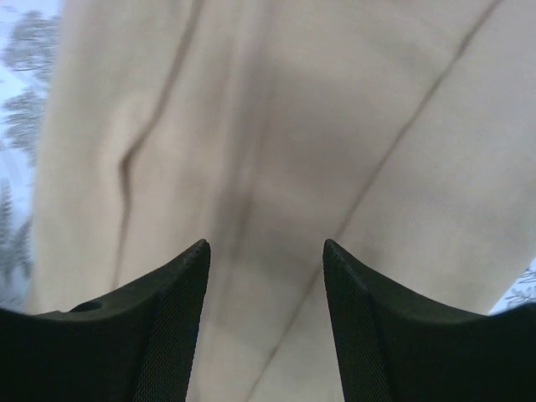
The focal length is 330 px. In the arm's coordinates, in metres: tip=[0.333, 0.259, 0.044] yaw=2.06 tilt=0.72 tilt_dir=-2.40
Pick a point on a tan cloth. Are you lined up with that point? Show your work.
Tan cloth: at (261, 127)
Spot straight below the gripper: (278, 229)
Error right in the picture ≈ -0.010 m
Error up in the picture ≈ 0.054 m
Picture right, in the arm's axes = (cos(yaw), sin(yaw)) = (cos(2.06), sin(2.06)) = (-0.470, 0.883)
Picture up, in the arm's axes = (-sin(yaw), cos(yaw)) = (-0.883, -0.470)
Move = error right × picture right + error up × picture up = -0.010 × (-0.470, 0.883) + 0.054 × (-0.883, -0.470) = (-0.043, -0.034) m
Target = tip + move = (0.333, 0.259) + (-0.043, -0.034) = (0.290, 0.225) m
Length of the move = √((-0.043)² + (-0.034)²) = 0.055 m
Lined up (within 0.02 m)? 0.055 ≥ 0.02, so no
